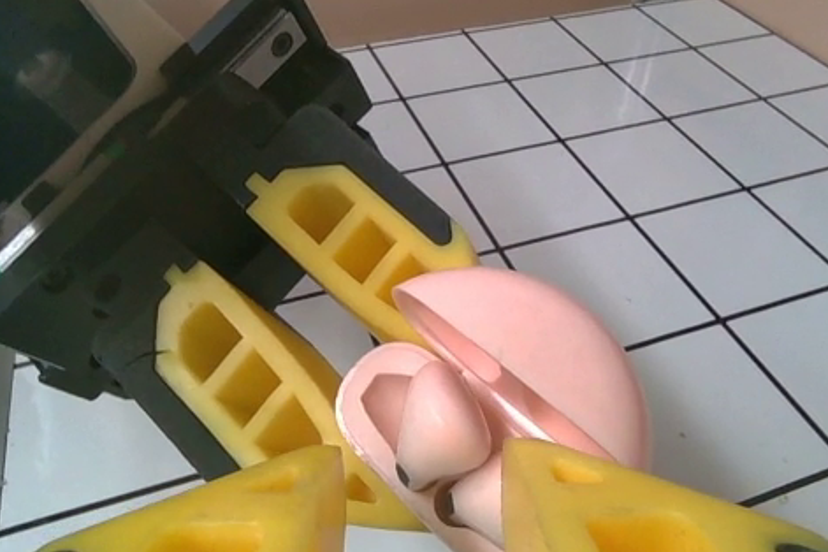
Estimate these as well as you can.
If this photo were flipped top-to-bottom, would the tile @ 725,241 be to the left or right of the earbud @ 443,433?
right
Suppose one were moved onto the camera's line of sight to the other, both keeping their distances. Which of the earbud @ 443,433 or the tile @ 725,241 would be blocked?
the tile
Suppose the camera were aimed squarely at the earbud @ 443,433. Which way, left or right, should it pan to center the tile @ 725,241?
right
